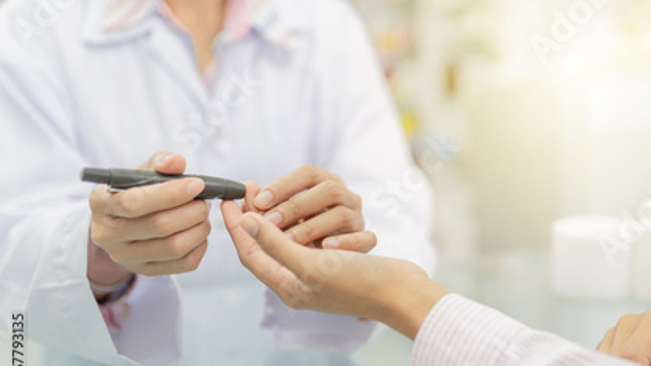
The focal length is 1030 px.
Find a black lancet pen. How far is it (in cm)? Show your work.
Location: (159, 178)
Edge pixels: (81, 173), (245, 190)
Span in the image = √((245 - 81)² + (190 - 173)²) = 165 px
True span ≈ 10.4 cm
Distance from the camera = focal length · true span / span in the image = 1030 · 10.4 / 165 = 64.9 cm
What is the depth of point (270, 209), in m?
0.696
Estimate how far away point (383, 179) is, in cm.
97.8
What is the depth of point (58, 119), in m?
0.894
